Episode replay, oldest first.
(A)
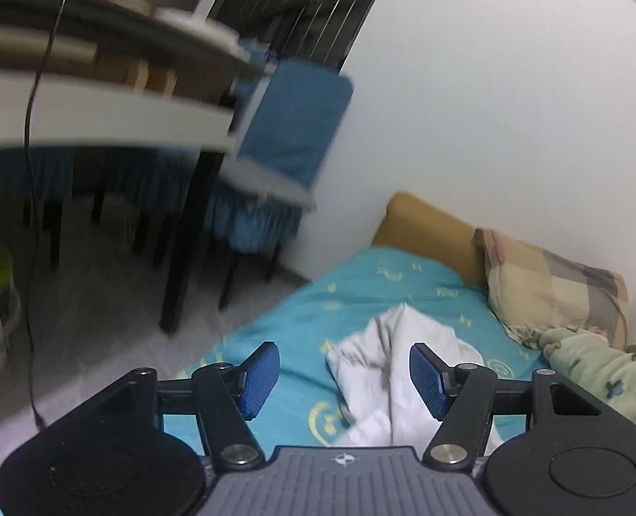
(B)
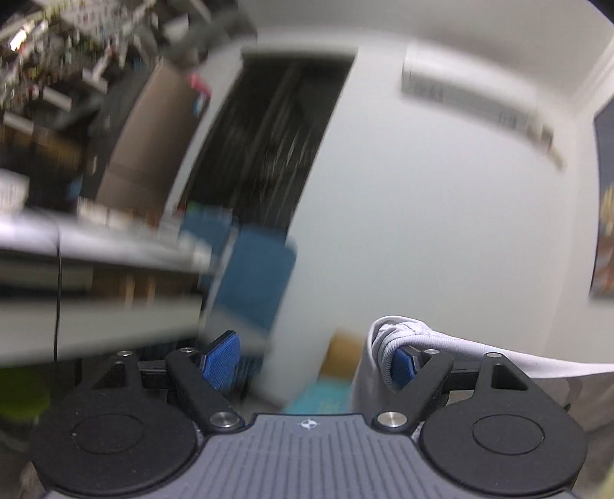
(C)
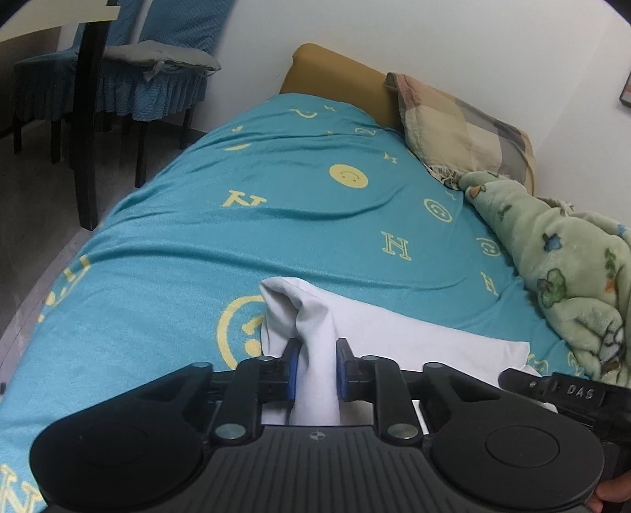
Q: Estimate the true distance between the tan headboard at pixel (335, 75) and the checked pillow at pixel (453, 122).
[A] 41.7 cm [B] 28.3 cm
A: A
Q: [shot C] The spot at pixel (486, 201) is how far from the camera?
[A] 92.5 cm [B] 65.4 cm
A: B
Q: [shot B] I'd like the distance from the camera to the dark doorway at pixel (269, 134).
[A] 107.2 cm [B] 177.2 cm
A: B
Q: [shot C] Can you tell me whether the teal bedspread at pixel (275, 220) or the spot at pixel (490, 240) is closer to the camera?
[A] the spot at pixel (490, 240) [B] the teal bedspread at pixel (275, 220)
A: B
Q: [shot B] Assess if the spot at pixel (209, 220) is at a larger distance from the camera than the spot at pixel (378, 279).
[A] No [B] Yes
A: B
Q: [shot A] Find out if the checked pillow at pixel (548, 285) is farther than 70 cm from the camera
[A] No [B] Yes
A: B
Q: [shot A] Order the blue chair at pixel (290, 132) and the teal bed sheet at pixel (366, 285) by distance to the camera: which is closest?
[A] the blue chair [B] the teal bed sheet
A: B
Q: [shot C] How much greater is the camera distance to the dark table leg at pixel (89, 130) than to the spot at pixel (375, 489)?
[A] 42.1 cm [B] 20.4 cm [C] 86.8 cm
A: A
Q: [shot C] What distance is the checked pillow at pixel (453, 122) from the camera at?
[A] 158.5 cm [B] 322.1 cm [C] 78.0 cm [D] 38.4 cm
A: C
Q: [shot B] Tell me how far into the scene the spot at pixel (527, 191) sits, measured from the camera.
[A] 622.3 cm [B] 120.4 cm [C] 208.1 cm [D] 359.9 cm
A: B
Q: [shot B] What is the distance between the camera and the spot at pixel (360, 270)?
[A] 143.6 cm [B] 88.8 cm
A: A
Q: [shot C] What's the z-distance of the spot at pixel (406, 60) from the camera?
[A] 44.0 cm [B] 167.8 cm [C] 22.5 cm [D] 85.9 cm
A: D
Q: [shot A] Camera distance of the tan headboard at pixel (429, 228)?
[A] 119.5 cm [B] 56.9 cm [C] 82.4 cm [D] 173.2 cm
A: A
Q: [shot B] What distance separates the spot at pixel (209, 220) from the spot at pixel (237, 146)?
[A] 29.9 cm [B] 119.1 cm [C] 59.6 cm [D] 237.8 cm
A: C
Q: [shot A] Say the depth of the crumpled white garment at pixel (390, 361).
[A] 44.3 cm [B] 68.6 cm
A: A
